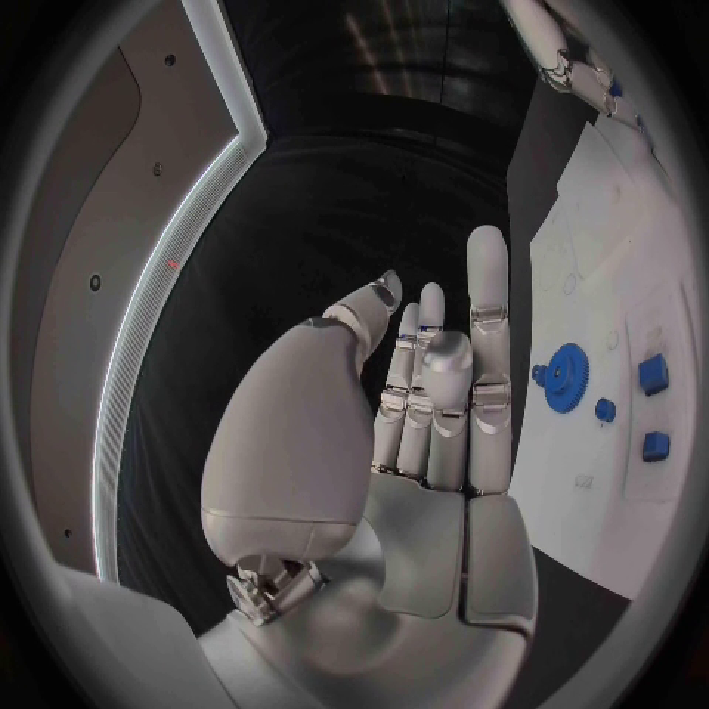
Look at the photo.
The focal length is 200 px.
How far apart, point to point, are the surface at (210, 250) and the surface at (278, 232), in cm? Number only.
53.1
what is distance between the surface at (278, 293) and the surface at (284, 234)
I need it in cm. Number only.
25.9
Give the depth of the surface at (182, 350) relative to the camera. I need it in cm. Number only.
76.3
